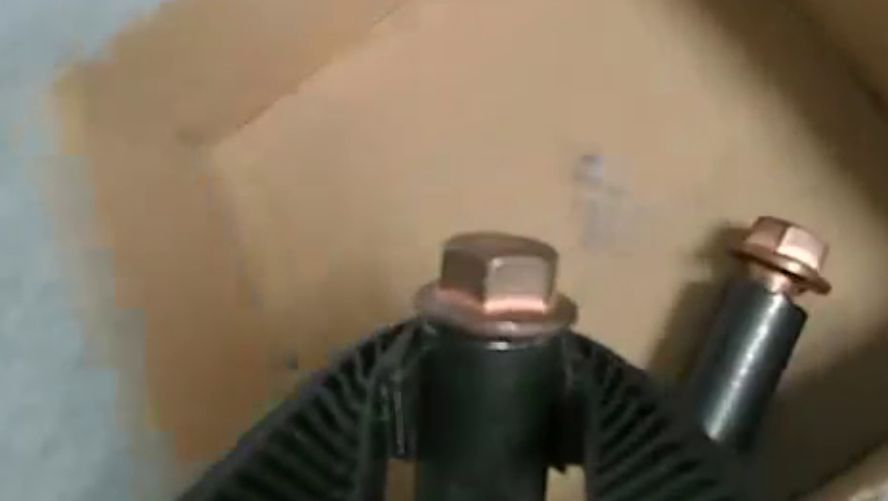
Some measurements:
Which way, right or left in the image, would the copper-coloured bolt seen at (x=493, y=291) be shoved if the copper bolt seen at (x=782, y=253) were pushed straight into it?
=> left
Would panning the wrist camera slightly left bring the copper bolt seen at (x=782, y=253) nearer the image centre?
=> no
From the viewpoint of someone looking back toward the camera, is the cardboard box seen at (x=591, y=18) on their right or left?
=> left
